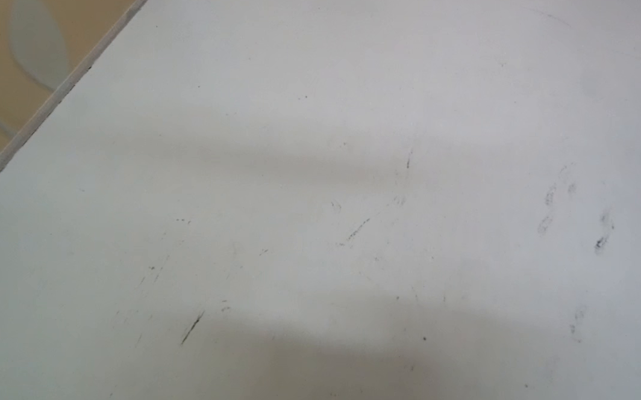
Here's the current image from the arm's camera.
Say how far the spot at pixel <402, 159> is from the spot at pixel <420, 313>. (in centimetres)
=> 7.9
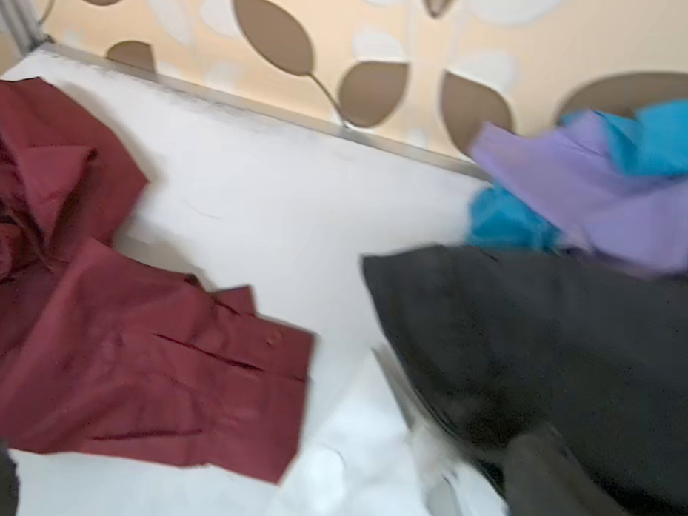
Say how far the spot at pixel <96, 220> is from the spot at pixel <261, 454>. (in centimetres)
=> 23.2
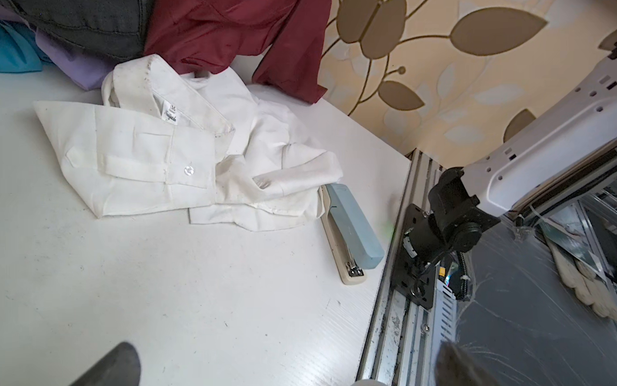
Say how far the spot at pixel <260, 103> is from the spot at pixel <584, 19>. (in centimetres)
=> 57.5
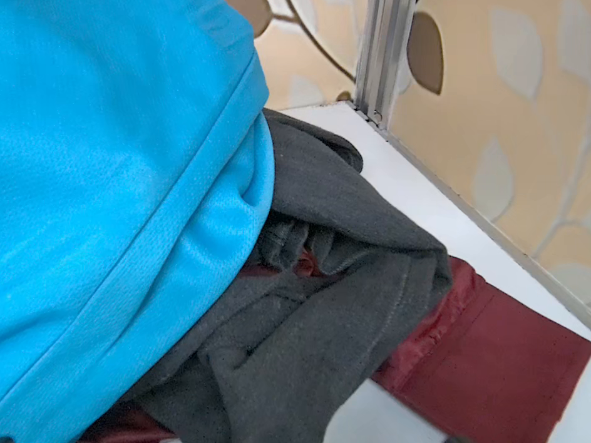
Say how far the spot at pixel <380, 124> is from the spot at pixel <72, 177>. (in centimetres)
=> 45.5
